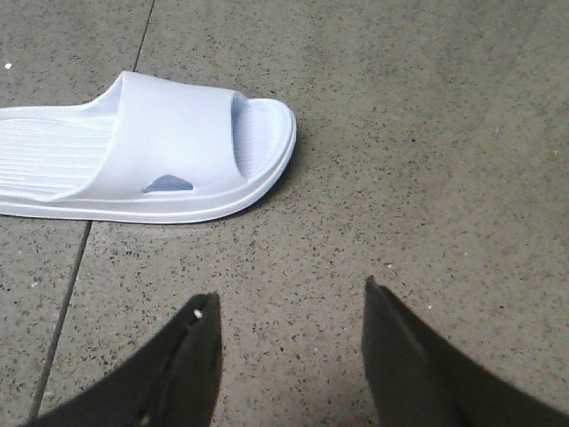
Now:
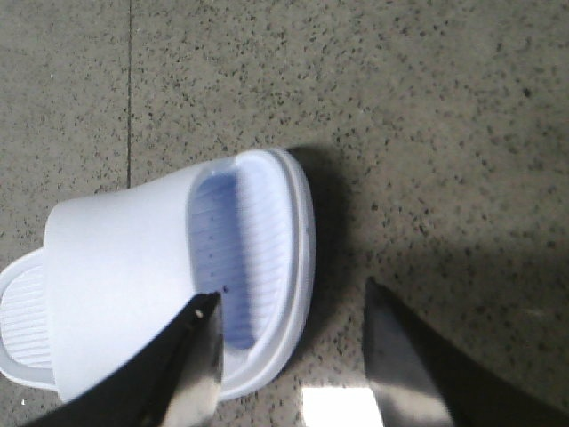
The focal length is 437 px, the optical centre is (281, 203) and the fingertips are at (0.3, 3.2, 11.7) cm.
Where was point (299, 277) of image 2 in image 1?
[278, 167]
